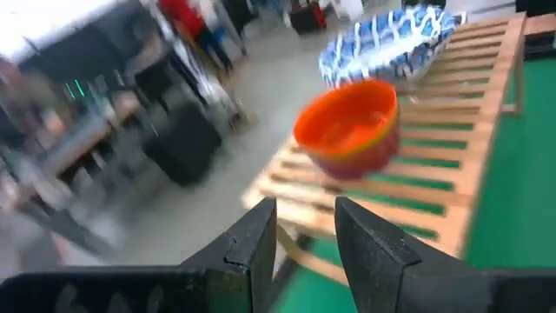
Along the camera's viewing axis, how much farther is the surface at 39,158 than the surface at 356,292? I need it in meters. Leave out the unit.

2.47

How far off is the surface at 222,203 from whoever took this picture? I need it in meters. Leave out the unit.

2.27

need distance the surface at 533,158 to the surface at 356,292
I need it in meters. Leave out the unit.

0.48

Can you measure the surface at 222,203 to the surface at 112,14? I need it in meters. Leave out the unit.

2.34

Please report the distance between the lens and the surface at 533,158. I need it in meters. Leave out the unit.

0.41

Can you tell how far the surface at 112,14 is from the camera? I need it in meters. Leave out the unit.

2.89

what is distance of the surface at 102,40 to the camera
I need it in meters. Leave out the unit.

2.84

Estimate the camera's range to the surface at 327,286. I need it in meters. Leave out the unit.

0.42

